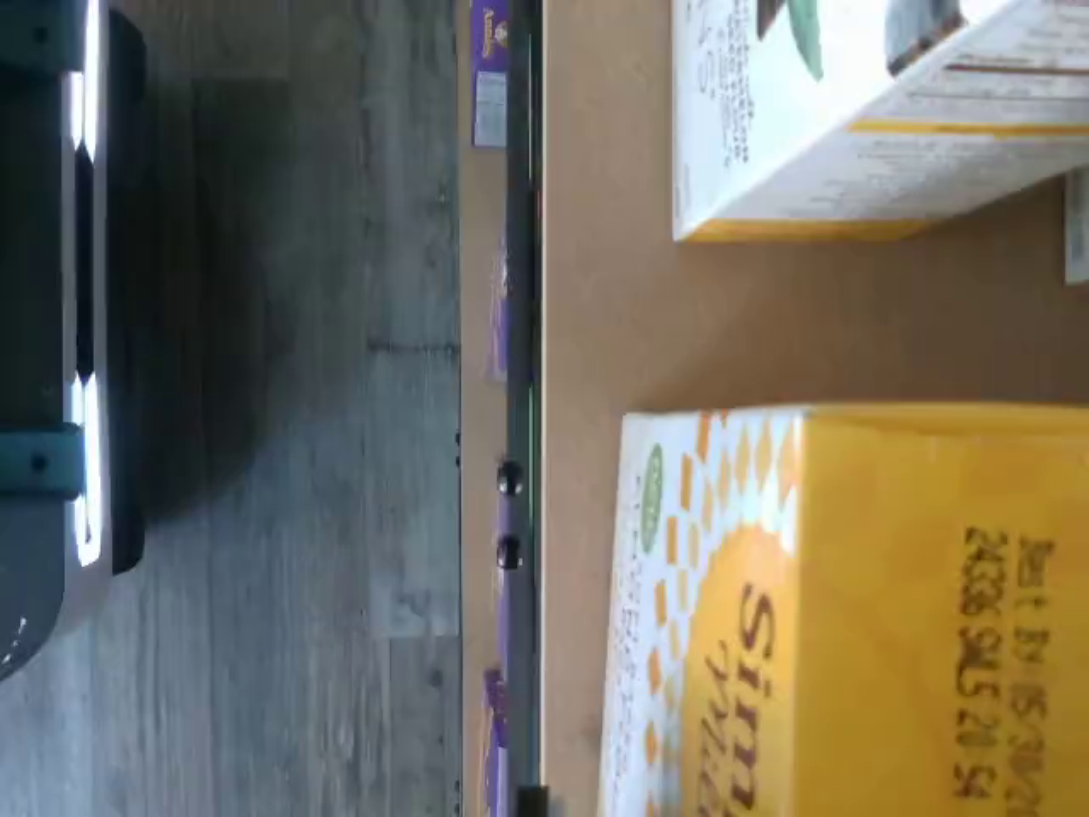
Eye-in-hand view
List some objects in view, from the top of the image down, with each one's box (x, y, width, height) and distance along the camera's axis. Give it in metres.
- purple box: [470, 0, 39, 148], 0.763 m
- white food box: [672, 0, 417, 242], 0.151 m
- black robot base: [0, 0, 146, 679], 0.571 m
- purple box: [483, 669, 24, 148], 0.803 m

